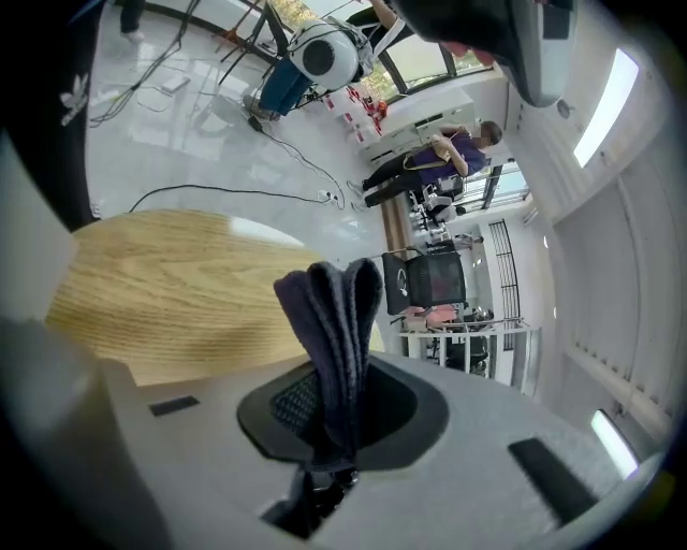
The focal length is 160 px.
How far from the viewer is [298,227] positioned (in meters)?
1.14

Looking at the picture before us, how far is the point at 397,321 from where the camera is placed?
2.34m

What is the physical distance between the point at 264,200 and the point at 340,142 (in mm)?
1536

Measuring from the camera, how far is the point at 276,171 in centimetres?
102.1

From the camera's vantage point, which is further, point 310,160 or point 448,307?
point 448,307

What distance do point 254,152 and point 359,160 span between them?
163.3 centimetres

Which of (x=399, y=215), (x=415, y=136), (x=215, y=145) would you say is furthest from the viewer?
(x=399, y=215)

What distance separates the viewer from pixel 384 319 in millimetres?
2027

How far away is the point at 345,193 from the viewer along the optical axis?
1663 mm

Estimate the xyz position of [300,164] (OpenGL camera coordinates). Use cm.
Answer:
(-38.0, 90.0, -120.9)

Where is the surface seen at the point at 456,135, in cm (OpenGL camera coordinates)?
(103.9, 125.2, -105.8)

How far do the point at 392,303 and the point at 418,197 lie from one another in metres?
3.22

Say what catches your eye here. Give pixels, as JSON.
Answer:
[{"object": "cloth", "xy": [333, 322]}]

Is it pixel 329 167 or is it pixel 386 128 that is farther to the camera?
pixel 386 128

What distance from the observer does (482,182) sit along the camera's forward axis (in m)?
3.53

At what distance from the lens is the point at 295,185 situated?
1152 millimetres

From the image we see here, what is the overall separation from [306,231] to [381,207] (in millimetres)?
1647

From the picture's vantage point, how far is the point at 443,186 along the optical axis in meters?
3.04
